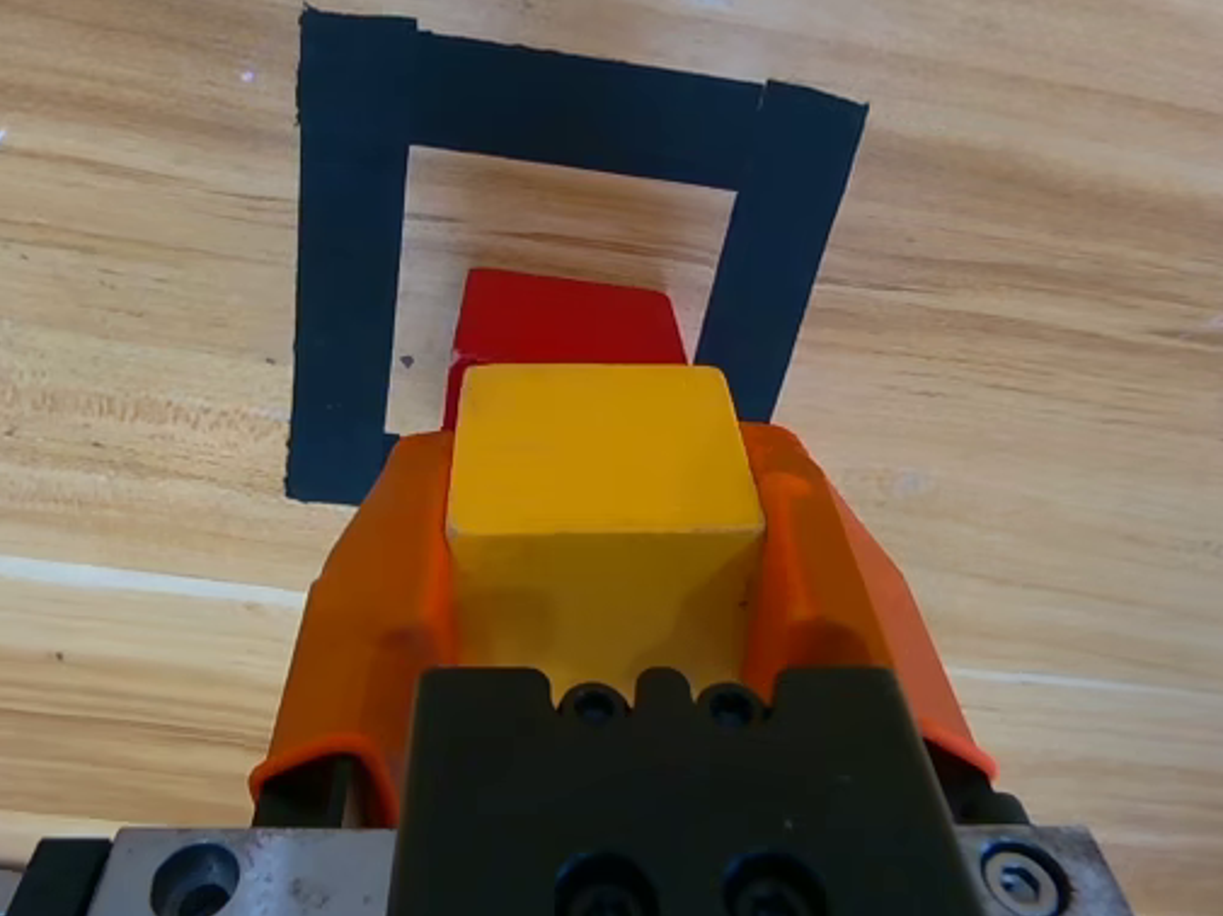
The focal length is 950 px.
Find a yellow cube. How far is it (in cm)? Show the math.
Pixel: (606, 519)
Edges: (449, 530), (761, 530)
Apparent size = 761 - 449 = 312 px
True size ≈ 3.8 cm
Depth = focal length · true size / apparent size = 950 · 3.8 / 312 = 11.6 cm
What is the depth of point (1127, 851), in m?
0.278
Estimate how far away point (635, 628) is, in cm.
12.5
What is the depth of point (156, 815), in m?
0.264
